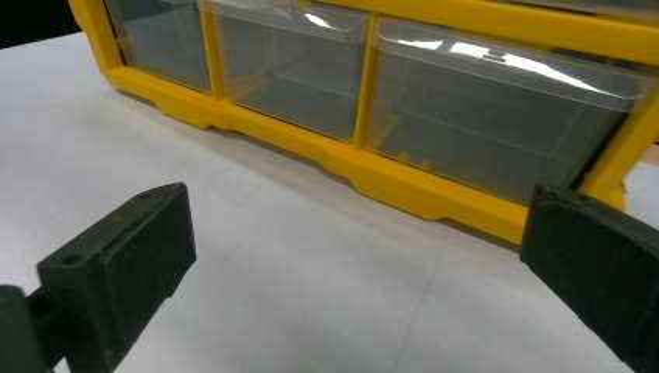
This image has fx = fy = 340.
The bottom drawers located at (481, 109) has a depth from the camera of 0.168 m.
The point at (143, 198) has a depth from the camera of 0.082 m.
The point at (538, 303) has a depth from the camera of 0.168 m.
